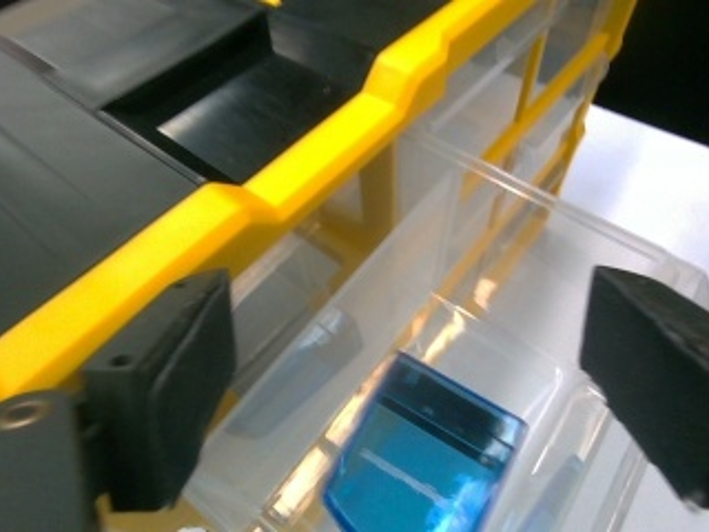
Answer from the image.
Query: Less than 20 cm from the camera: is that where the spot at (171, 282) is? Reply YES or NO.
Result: YES.
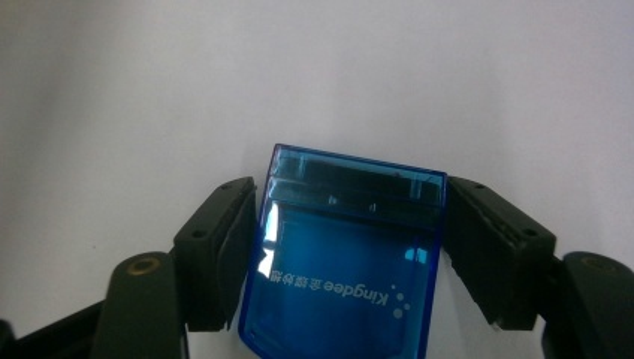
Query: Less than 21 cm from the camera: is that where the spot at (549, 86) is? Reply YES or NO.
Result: YES.
